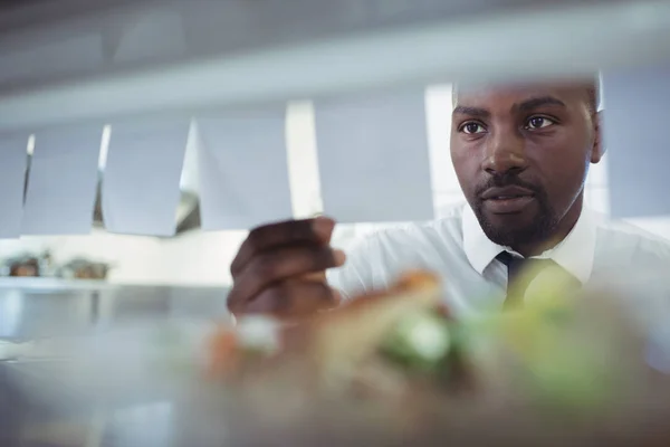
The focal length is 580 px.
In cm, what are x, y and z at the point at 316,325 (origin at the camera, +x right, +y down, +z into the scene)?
(-2, 13, 73)

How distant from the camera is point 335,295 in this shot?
0.74m

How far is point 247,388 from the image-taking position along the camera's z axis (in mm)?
738

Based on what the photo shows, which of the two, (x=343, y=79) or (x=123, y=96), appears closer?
(x=343, y=79)

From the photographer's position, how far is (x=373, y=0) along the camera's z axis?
644 mm

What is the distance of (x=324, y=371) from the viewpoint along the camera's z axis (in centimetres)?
70

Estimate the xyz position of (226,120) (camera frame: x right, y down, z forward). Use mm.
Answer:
(-146, -138, 774)

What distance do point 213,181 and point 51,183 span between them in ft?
1.05

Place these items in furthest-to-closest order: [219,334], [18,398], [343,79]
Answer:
[18,398] → [219,334] → [343,79]

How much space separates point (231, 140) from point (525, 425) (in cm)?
51

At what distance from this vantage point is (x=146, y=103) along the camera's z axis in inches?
29.8

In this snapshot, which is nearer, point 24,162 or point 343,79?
point 343,79

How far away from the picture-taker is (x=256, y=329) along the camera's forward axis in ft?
2.45

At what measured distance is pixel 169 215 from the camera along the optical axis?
2.70ft

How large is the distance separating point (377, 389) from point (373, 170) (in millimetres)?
266

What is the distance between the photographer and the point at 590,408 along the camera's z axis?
2.09ft

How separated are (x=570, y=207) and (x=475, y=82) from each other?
208 millimetres

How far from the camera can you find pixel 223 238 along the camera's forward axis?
0.78m

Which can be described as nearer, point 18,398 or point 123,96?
point 123,96

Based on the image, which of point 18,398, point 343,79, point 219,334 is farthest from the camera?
point 18,398

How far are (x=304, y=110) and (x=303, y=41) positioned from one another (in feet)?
0.30

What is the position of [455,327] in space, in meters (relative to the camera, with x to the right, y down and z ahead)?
(0.14, 0.12, 0.68)

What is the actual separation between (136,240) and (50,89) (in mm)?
246
